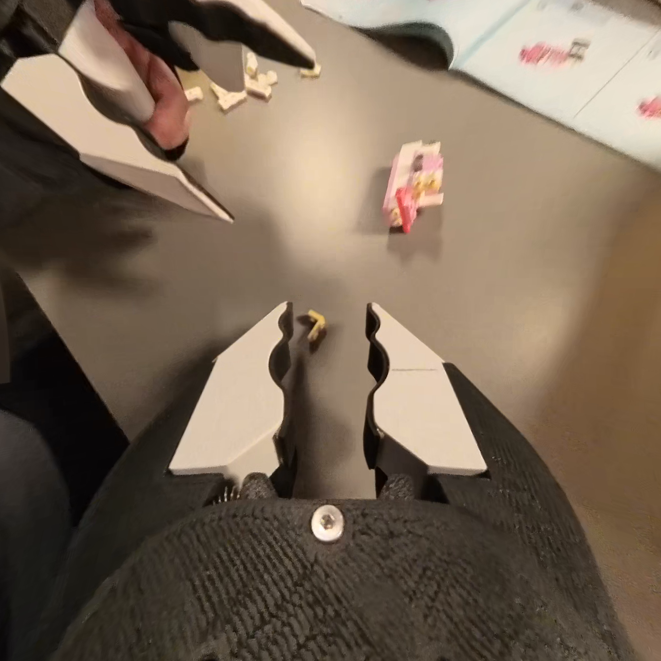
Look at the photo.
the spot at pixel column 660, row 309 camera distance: 16 centimetres
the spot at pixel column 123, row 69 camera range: 14 centimetres
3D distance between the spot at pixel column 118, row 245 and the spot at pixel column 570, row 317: 31 centimetres
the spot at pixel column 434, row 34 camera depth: 22 centimetres
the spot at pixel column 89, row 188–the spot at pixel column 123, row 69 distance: 13 centimetres
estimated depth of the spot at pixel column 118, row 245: 21 centimetres
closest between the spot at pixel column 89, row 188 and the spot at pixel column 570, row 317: The spot at pixel column 570, row 317
